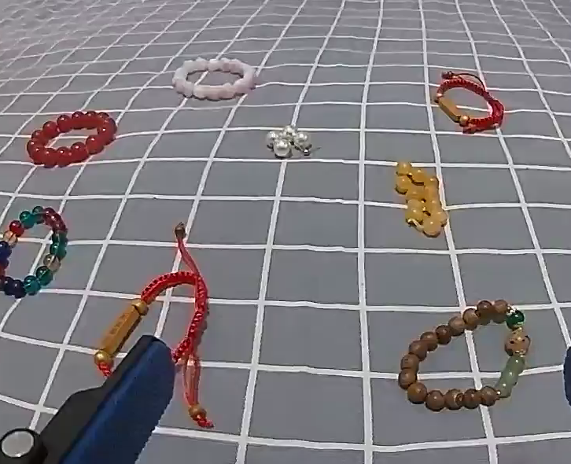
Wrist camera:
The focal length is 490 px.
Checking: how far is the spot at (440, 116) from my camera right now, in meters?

About 0.339 m.

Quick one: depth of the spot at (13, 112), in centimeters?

About 40.9 cm.

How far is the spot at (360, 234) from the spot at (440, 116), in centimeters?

Estimated: 13.6 cm.

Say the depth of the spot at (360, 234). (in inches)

About 10.4 in.

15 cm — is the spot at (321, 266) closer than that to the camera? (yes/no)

No

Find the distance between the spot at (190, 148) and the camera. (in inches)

Close to 13.1 in.

